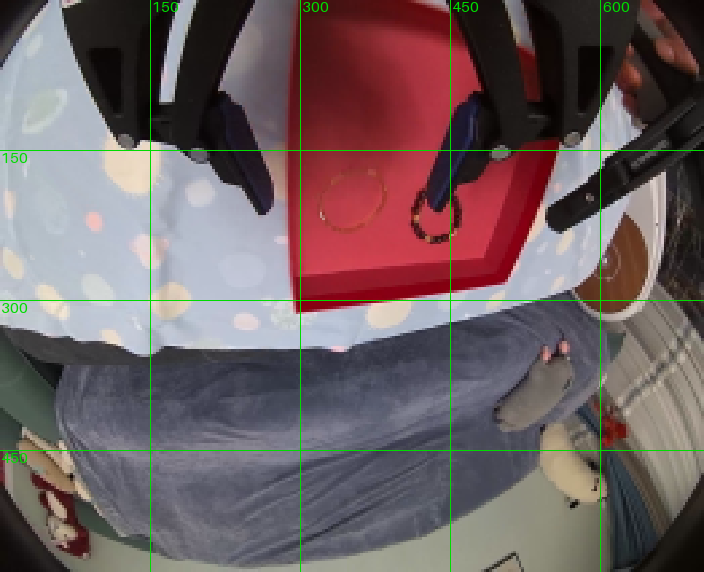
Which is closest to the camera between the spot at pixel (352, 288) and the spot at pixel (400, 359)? The spot at pixel (352, 288)
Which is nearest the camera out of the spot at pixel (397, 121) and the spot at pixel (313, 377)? The spot at pixel (397, 121)
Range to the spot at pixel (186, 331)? Approximately 265 mm
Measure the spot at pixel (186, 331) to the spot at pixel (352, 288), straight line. Approximately 195 mm
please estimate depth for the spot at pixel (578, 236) Approximately 370 mm
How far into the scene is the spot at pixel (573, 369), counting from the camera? Approximately 840 mm
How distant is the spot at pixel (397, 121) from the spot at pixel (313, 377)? Approximately 656 mm
